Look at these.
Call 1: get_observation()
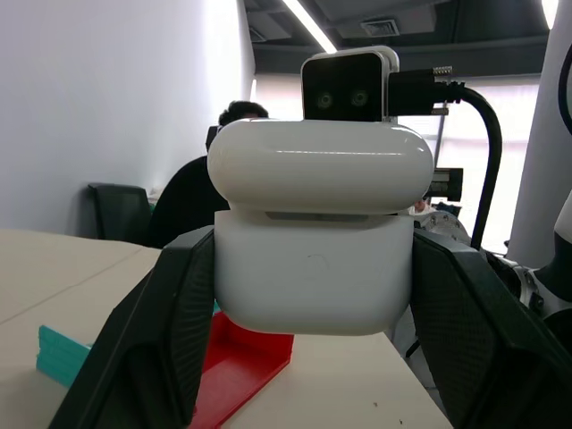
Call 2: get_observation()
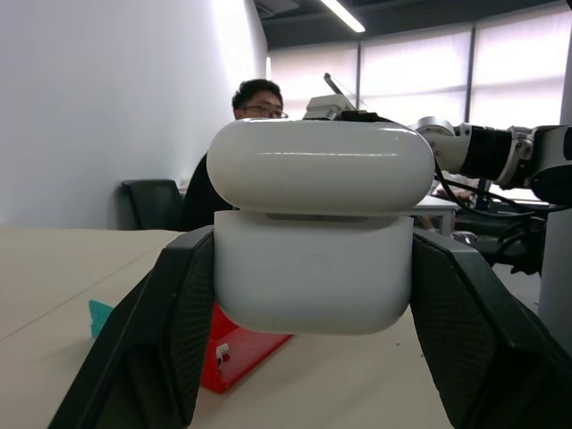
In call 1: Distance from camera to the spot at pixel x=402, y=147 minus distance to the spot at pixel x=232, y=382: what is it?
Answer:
-8.3 inches
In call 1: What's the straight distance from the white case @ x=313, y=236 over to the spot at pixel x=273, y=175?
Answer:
0.7 inches
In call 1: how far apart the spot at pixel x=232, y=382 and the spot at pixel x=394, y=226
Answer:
10.1 inches
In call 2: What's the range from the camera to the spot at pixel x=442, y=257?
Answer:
3.0 inches
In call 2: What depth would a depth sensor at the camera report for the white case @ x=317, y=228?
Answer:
3.4 inches
